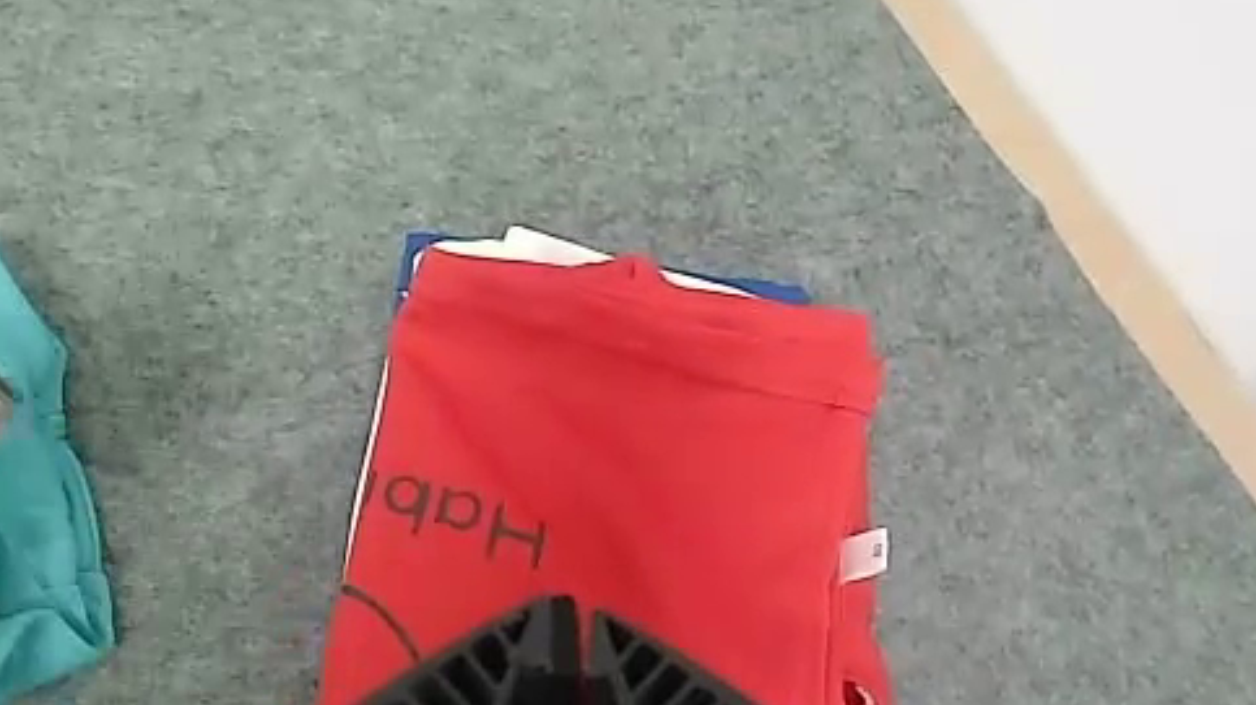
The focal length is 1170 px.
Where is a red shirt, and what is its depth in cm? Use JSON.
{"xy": [614, 469], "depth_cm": 35.1}
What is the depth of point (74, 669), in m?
0.329
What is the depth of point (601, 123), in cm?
47.1
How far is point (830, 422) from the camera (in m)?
0.359
